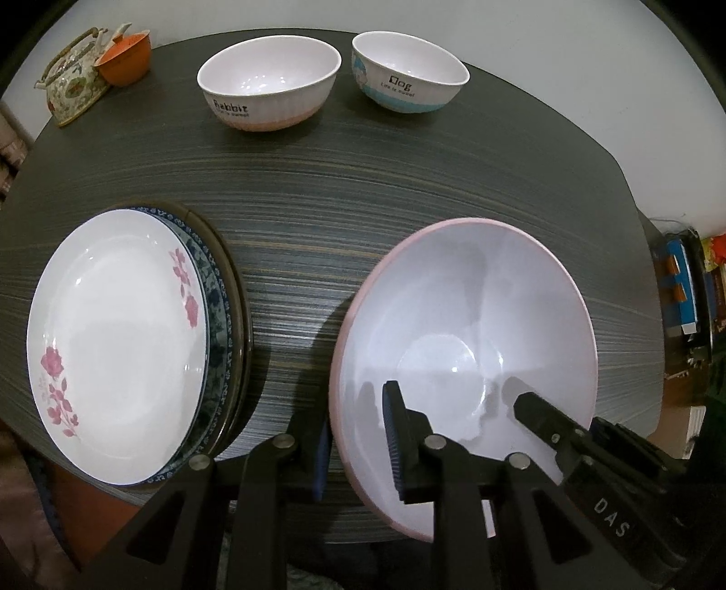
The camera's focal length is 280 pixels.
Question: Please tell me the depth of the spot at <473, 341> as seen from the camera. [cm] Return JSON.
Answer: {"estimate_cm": 16.0}

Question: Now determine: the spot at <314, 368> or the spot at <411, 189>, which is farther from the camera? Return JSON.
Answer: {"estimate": "spot at <411, 189>"}

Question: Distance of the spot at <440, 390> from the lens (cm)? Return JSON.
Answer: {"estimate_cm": 15.5}

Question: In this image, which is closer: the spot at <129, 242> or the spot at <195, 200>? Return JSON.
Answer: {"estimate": "spot at <129, 242>"}

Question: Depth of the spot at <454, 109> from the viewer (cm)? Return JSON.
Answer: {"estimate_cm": 23.1}

